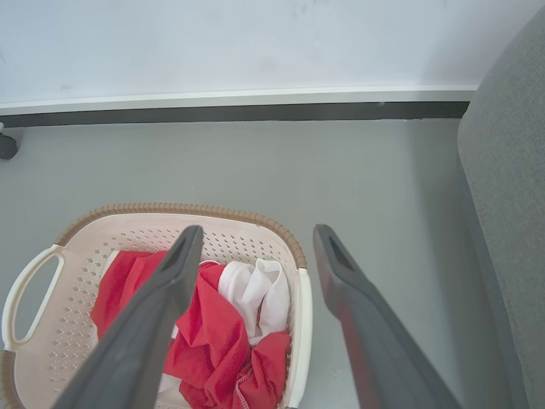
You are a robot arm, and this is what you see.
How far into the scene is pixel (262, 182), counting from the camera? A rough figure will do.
48 centimeters
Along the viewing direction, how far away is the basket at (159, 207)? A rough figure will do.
32 centimeters
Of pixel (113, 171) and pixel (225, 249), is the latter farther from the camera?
No
